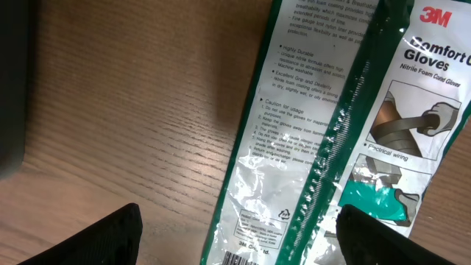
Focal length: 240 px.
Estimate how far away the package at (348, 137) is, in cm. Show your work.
Physical size ≈ 12.7 cm
Edge pixels: (244, 108), (439, 163)
Size in the image = √((439 - 244)² + (163 - 108)²) = 203 px
Depth = focal length · physical size / size in the image = 240 · 12.7 / 203 = 15.0 cm
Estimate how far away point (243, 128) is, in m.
0.156
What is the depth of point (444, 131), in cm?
14.2
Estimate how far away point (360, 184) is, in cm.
15.3
